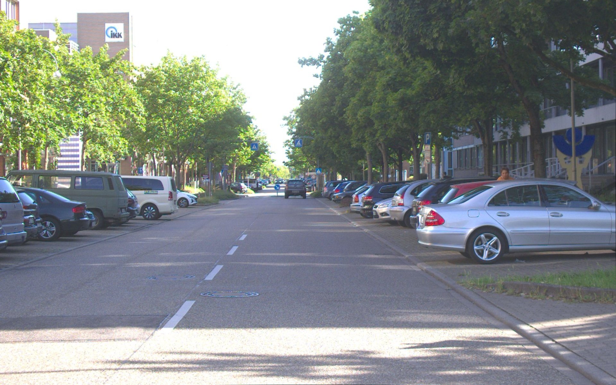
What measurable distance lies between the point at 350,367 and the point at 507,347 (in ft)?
6.62

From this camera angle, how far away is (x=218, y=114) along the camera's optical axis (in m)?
74.5

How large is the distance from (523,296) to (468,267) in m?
5.18

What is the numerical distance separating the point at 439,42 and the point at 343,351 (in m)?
18.3

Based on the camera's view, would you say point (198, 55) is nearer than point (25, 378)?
No

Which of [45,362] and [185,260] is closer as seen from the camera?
[45,362]

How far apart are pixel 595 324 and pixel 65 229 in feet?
66.3

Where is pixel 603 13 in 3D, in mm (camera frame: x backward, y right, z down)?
(-25696, 6946, -4071)

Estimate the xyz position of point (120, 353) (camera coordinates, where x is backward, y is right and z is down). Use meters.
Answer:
(-9.75, -1.64, 1.45)

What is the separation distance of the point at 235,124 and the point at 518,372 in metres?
66.0

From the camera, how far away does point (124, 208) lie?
36304 millimetres

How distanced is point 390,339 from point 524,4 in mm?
13693

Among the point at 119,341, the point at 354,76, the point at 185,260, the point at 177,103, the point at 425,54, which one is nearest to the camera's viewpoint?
the point at 119,341

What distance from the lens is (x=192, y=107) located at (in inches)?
3077

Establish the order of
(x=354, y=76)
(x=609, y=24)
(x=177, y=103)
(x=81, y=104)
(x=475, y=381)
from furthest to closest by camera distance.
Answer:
(x=177, y=103) > (x=81, y=104) > (x=354, y=76) > (x=609, y=24) > (x=475, y=381)

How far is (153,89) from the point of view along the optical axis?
75693 mm

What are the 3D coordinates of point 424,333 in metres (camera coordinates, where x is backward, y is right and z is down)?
(-11.30, 1.21, 1.48)

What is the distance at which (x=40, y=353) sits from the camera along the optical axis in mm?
9712

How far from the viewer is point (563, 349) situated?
9.99 m

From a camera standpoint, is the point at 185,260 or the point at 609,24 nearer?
the point at 185,260

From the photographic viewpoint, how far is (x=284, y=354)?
9728mm

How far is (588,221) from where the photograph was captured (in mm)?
19279

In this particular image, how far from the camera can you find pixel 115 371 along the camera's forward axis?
8.79 m
